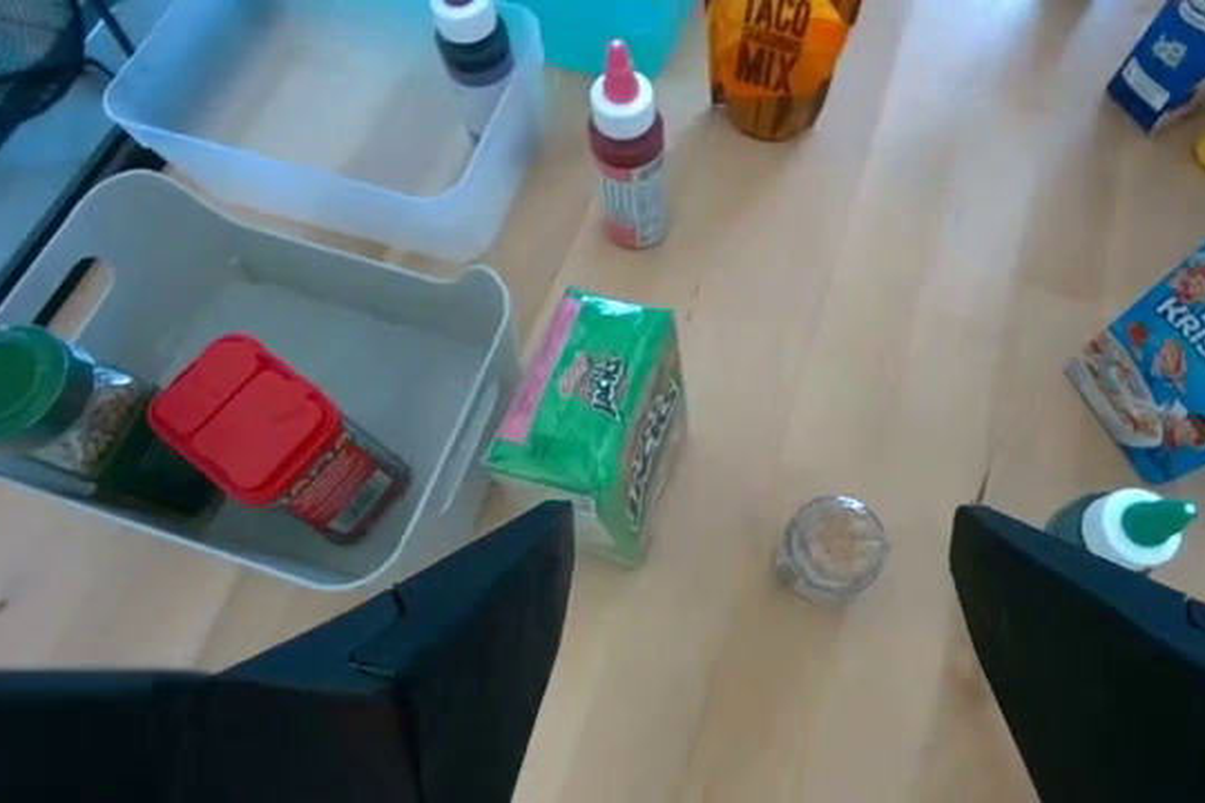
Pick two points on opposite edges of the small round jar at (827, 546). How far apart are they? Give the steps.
True size ≈ 3.9 cm
Edge pixels: (796, 515), (867, 586)
Size in pixels = √((867 - 796)² + (586 - 515)²) = 100 px
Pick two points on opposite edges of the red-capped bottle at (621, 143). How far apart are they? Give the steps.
True size ≈ 3.4 cm
Edge pixels: (590, 145), (663, 142)
Size in pixels = √((663 - 590)² + (145 - 142)²) = 73 px
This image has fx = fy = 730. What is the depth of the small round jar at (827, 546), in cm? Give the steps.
Distance = focal length · true size / size in pixels = 730 · 3.9 / 100 = 28.5 cm
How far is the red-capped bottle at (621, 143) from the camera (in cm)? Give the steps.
Distance = focal length · true size / size in pixels = 730 · 3.4 / 73 = 34.0 cm
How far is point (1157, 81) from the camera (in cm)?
40.4
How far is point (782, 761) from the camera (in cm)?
30.6
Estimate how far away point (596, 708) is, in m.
0.313
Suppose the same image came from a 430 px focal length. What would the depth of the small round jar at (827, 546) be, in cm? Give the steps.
Distance = focal length · true size / size in pixels = 430 · 3.9 / 100 = 16.8 cm
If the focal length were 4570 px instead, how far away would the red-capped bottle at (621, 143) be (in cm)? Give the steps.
Distance = focal length · true size / size in pixels = 4570 · 3.4 / 73 = 212.8 cm
